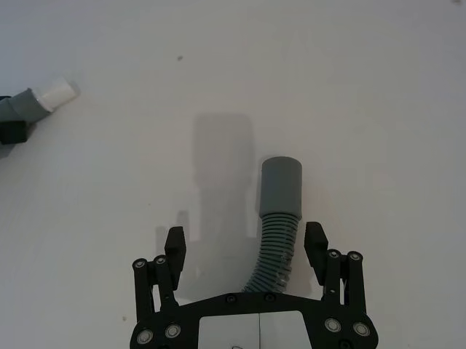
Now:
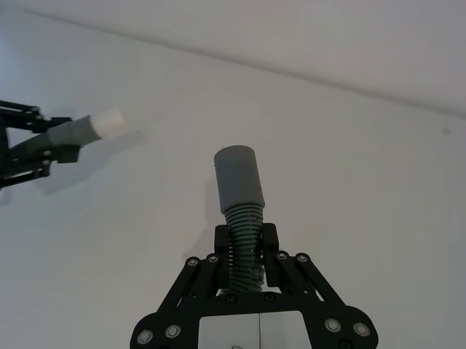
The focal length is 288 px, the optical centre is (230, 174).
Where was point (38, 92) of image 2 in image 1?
out of view
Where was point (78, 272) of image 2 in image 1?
[38, 226]
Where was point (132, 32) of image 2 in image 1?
out of view
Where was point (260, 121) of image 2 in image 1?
[240, 39]
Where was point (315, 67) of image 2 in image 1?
out of view
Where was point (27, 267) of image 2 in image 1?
out of view
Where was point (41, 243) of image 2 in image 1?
out of view
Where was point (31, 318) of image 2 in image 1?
out of view
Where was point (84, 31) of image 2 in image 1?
out of view
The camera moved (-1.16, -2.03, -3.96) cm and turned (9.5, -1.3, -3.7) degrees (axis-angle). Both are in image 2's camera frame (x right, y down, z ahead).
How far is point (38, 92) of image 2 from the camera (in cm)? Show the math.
Same point in image 1: out of view, so can't triangulate
Depth: about 37.5 cm
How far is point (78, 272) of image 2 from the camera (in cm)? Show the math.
Same point in image 1: (38, 226)
Lens distortion: small
Corrected for the turn = (38, 226) rotated by (-9.5, 1.3, 3.7) degrees = (35, 263)
Parallax in x = 35 - 78 = -43 px
Pixels from centre = 35 - 230 = -195 px
Depth = (focal length * move right - pixels from centre * move ahead) / parallax = (288 * (-1.16) - (-195) * (-3.96)) / (-43) = (-334.08 - 772.2) / (-43) = -1106.28 / (-43) = 25.7 cm
